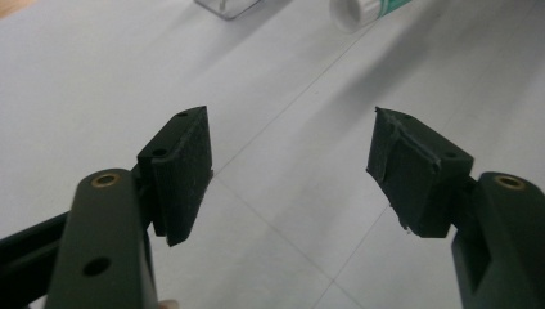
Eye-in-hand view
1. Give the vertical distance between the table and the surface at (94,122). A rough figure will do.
Its height is 0 cm.
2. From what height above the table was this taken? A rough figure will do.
It's 16 cm up.
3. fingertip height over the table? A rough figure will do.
The drop is 7 cm.
